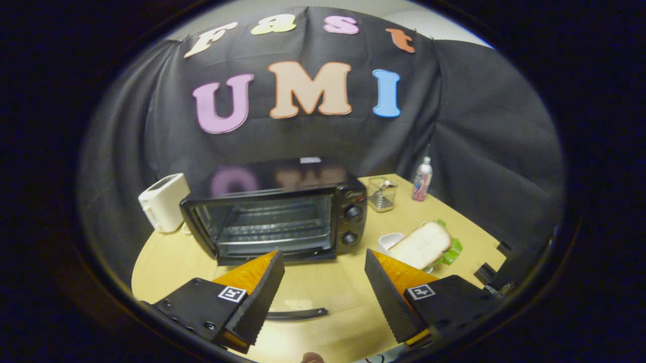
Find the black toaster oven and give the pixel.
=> (x=282, y=217)
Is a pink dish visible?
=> No
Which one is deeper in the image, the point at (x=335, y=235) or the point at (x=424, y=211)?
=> The point at (x=424, y=211)
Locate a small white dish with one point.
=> (x=389, y=240)
